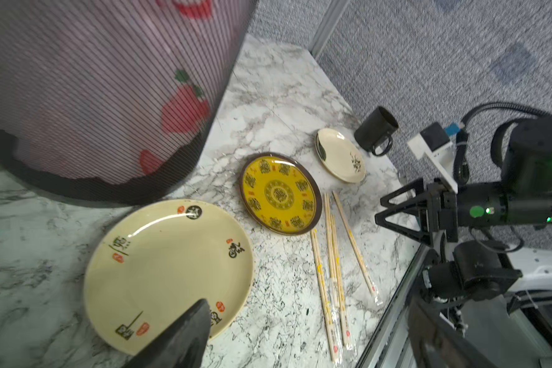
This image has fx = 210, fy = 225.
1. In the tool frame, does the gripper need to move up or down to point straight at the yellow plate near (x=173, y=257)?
down
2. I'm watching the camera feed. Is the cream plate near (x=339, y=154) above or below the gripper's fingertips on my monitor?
above
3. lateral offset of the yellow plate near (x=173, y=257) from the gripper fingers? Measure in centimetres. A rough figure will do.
14 left
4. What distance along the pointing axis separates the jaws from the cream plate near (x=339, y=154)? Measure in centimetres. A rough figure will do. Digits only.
43
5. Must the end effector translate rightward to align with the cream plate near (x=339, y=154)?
yes
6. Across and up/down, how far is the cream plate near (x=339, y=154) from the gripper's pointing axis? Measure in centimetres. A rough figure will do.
8 right and 7 down
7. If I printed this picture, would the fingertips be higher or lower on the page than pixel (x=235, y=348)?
higher
